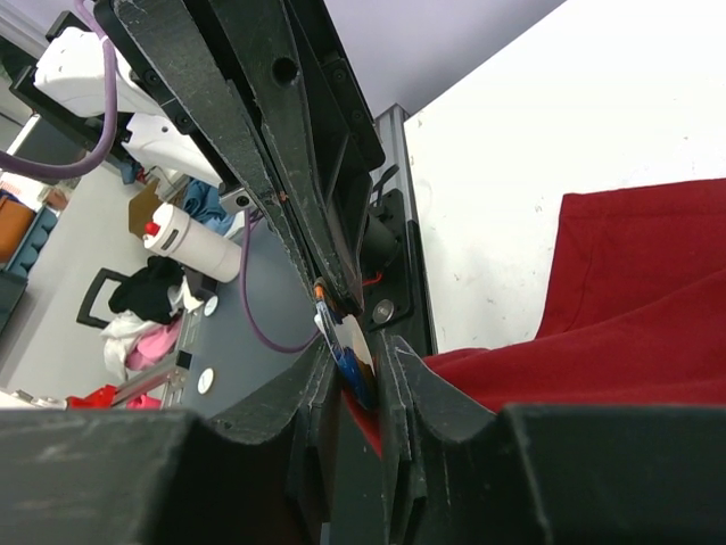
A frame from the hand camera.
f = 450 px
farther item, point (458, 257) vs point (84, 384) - Point (84, 384).
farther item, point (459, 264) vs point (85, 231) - Point (85, 231).
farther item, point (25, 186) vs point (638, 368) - Point (25, 186).
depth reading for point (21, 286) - 1.88 m.
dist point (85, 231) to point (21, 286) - 0.45 m.
